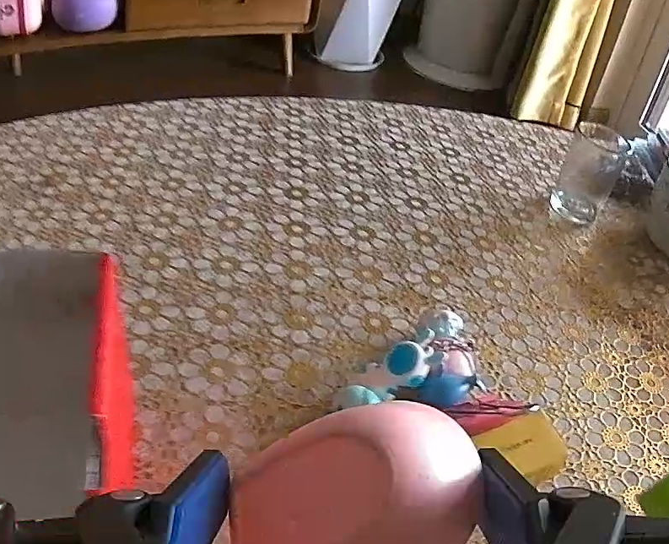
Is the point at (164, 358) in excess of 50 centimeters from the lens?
Nope.

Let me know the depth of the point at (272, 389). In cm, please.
About 35 centimeters.

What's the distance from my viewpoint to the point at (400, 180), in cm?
About 53 centimeters.

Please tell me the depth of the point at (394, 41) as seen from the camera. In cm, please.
About 196 centimeters.

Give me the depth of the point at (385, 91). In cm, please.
About 176 centimeters.

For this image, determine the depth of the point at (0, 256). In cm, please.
About 24 centimeters.

